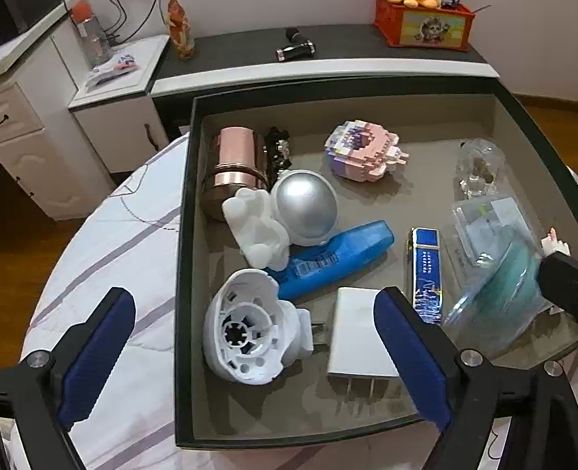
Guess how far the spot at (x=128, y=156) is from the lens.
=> Approximately 106.0 centimeters.
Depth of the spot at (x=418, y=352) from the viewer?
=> That's 8.2 centimeters.
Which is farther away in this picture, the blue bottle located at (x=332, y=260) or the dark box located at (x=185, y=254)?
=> The blue bottle is the more distant one.
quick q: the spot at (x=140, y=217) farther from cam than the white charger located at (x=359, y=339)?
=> yes
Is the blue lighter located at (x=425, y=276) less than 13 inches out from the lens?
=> yes
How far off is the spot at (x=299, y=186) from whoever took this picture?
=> I'd estimate 18.3 centimeters.
